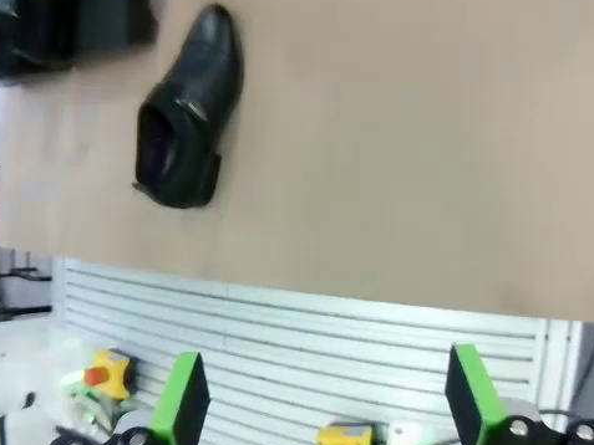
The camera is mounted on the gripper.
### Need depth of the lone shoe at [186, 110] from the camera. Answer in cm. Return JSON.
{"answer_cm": 50.2}

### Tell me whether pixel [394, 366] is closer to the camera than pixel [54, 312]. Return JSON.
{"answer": true}

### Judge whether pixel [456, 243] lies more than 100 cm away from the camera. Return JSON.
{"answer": false}

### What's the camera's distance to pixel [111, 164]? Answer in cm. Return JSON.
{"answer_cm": 67.3}

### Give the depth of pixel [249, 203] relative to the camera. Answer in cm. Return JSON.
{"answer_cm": 54.8}

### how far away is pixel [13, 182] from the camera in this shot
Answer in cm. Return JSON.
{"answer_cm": 84.0}

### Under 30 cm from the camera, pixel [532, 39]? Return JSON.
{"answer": false}

